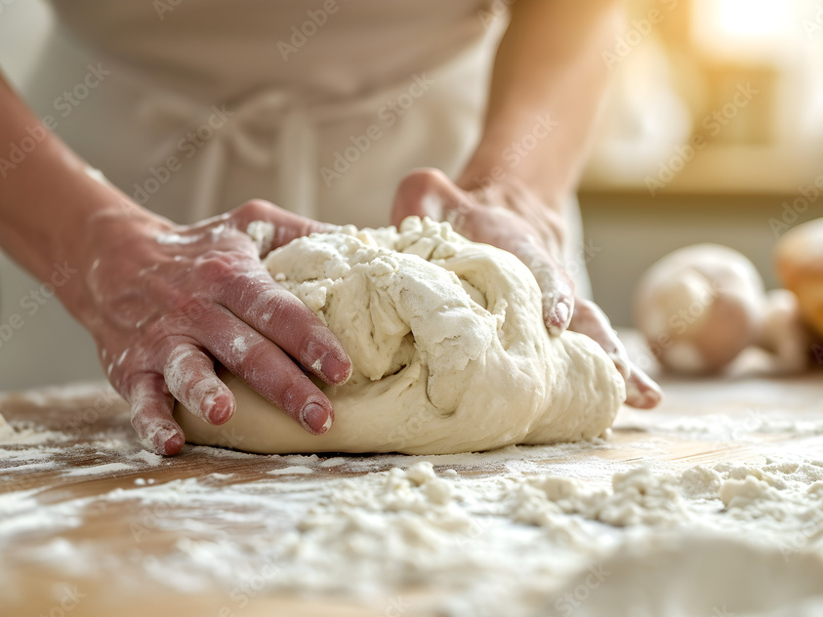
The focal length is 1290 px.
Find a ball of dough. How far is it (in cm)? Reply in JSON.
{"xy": [426, 349], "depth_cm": 73.7}
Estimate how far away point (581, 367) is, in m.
0.78
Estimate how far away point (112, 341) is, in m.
0.80
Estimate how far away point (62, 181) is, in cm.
84.5
